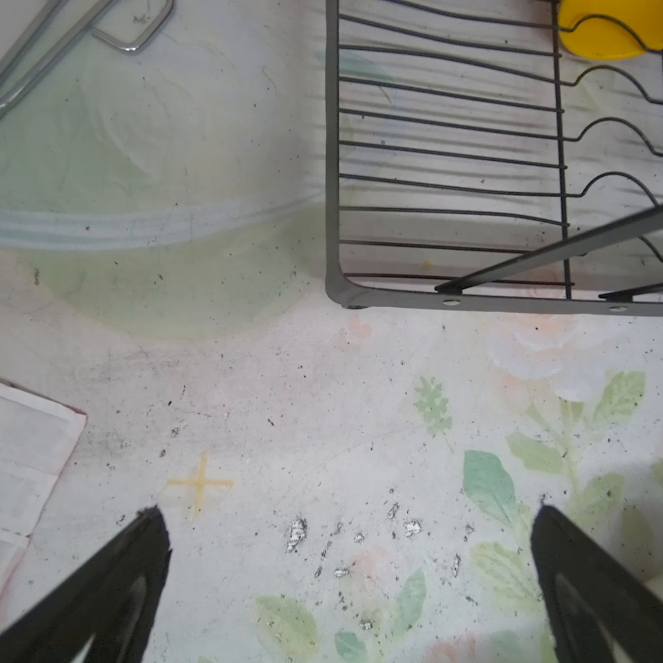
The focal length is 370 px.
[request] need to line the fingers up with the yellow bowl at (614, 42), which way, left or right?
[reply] right
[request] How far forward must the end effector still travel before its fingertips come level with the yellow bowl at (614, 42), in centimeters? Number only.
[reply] 25.0
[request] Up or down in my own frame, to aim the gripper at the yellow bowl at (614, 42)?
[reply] up
